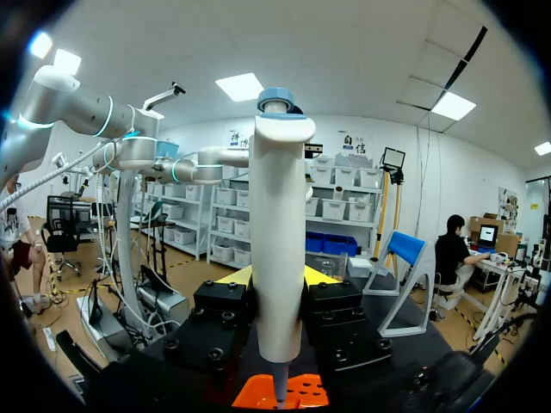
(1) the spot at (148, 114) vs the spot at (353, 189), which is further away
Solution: The spot at (353, 189), it's more distant.
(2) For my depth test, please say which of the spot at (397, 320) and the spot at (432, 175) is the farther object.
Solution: The spot at (432, 175) is further away.
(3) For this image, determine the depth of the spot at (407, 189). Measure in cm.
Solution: Approximately 229 centimetres.
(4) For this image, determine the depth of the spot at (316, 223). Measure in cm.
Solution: About 272 centimetres.
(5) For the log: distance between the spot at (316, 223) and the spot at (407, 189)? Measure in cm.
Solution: Straight line: 156 centimetres.
